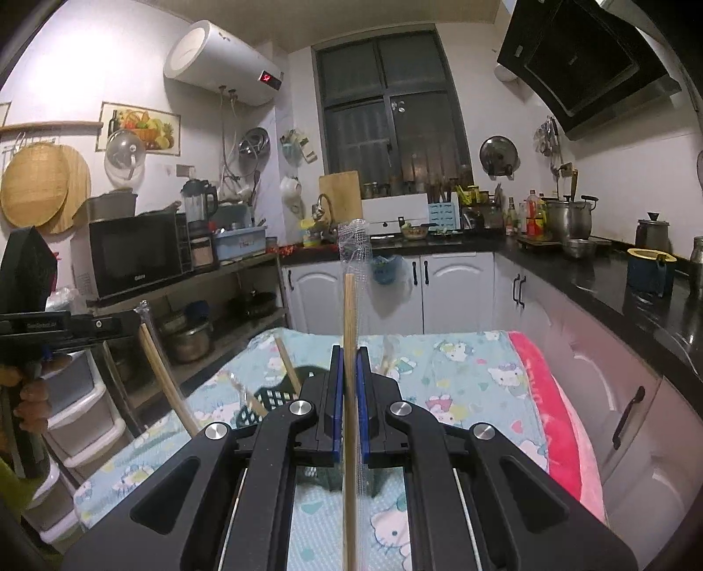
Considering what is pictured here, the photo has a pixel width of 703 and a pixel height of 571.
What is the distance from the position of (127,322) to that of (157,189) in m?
1.41

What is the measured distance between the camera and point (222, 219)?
1.38m

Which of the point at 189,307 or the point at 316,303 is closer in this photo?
the point at 189,307

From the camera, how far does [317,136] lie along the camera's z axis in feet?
6.34

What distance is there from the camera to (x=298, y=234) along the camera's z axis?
81.27 inches

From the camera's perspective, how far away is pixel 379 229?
1988 mm

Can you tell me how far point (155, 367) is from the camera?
0.18 m

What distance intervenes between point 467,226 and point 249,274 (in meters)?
1.52

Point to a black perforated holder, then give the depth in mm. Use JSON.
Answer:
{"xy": [268, 400], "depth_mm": 359}

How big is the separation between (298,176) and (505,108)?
1755 millimetres

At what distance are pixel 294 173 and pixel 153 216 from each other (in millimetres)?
1389

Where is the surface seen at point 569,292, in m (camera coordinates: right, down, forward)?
(0.519, 0.010, 0.482)

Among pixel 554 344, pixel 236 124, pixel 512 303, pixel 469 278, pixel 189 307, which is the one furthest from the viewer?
pixel 236 124

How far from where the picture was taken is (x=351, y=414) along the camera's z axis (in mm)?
108

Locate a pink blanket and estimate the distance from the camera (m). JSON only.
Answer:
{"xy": [553, 413], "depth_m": 0.320}

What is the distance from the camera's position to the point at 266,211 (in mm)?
1880

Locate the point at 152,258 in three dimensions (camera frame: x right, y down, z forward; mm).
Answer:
(-730, -112, 803)

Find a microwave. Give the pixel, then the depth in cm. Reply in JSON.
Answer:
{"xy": [131, 259], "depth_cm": 71.6}

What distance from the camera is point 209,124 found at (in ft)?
4.58
